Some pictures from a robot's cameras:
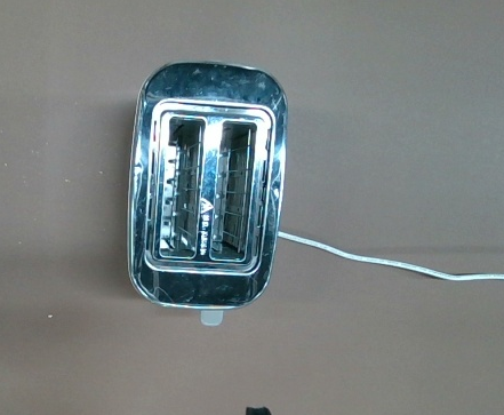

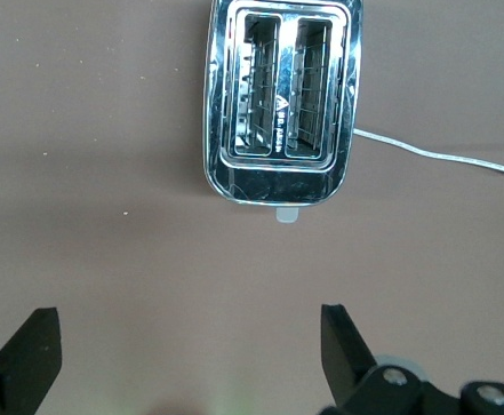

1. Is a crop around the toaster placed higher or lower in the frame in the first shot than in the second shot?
Lower
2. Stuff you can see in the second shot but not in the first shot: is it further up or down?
Down
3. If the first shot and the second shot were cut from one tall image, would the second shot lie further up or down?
Down
